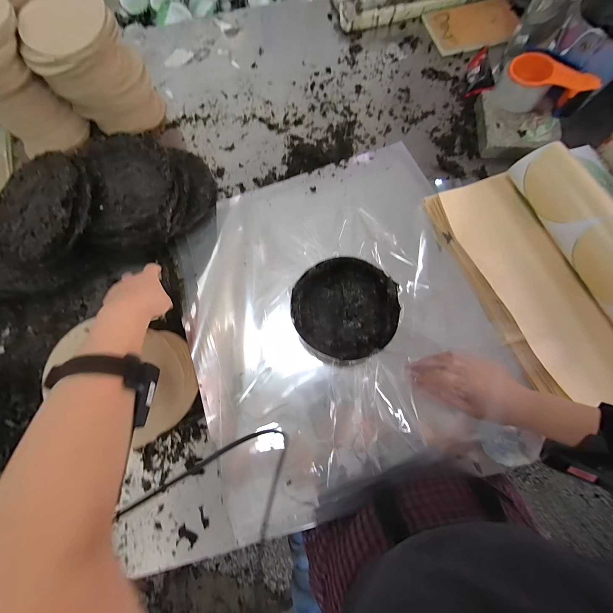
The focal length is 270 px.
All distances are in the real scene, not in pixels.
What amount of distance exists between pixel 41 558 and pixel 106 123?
74.3 centimetres

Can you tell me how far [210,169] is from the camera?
58.2cm

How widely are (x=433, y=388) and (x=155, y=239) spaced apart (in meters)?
0.530

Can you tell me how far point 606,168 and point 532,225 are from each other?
0.585 feet

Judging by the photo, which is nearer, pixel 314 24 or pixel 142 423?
pixel 142 423

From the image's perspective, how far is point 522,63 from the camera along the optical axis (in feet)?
1.645

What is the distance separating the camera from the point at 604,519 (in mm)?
1035

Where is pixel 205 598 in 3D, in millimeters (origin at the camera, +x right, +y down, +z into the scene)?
(-366, 1059, 971)

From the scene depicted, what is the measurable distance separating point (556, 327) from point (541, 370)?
0.097 m

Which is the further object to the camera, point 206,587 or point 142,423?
point 206,587

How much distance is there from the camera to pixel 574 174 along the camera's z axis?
0.445 m

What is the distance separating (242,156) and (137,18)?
1411 mm

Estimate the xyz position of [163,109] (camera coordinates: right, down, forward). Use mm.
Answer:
(-335, -459, 625)

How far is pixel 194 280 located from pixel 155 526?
395mm

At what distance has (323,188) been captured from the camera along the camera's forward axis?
555mm

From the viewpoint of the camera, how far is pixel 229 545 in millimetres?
400

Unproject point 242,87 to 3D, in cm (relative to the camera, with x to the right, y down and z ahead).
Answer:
(-15.2, -52.2, 64.0)

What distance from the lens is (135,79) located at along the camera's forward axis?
0.541m

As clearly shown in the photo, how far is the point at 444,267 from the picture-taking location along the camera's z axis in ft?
1.673

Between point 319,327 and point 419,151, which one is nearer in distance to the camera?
point 319,327

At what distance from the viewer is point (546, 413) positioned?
0.329 meters

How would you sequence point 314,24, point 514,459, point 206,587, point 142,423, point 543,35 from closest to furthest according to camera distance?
point 142,423 < point 514,459 < point 543,35 < point 314,24 < point 206,587

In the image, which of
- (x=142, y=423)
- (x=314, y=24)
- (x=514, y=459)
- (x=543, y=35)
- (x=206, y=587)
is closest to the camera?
(x=142, y=423)
